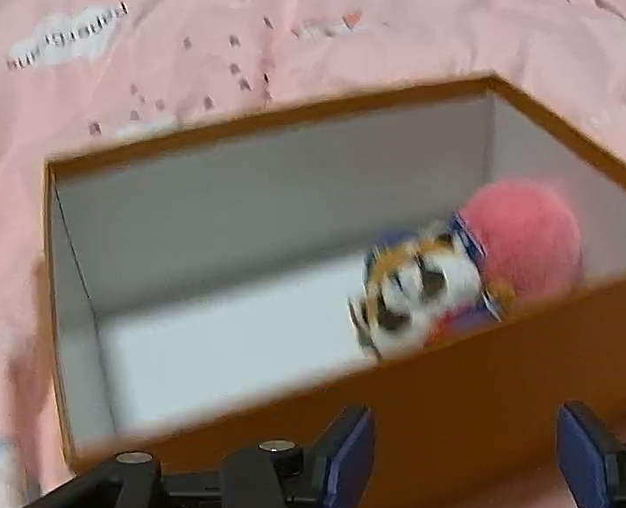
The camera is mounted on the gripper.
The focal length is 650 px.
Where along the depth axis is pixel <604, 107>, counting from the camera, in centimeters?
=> 42.6 cm
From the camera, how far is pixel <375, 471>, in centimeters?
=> 24.8 cm
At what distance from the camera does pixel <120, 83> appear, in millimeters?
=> 658 mm
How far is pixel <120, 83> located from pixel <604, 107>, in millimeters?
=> 483 mm
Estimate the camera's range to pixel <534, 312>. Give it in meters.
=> 0.229 m
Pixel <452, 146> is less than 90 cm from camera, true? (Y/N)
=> Y
